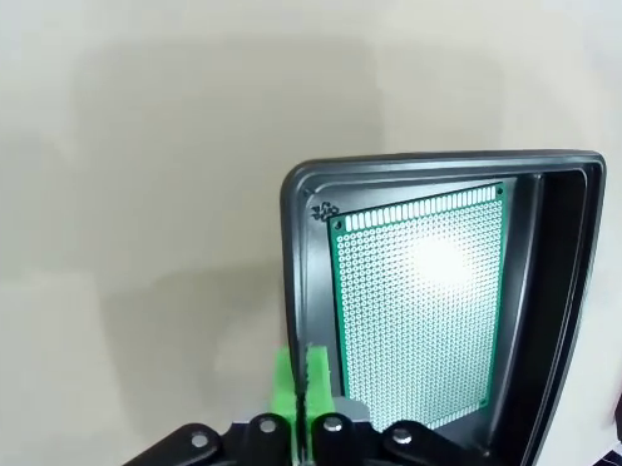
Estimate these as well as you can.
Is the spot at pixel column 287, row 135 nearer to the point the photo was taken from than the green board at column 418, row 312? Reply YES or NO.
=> NO
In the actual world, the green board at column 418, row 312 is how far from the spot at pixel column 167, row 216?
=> 113 mm
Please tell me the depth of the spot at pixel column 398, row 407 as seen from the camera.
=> 176 mm
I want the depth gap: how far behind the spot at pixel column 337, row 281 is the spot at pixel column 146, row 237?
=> 40 mm
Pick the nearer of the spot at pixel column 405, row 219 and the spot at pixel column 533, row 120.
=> the spot at pixel column 405, row 219
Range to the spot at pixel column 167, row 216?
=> 191 mm
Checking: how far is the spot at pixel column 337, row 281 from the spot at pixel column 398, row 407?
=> 69 mm
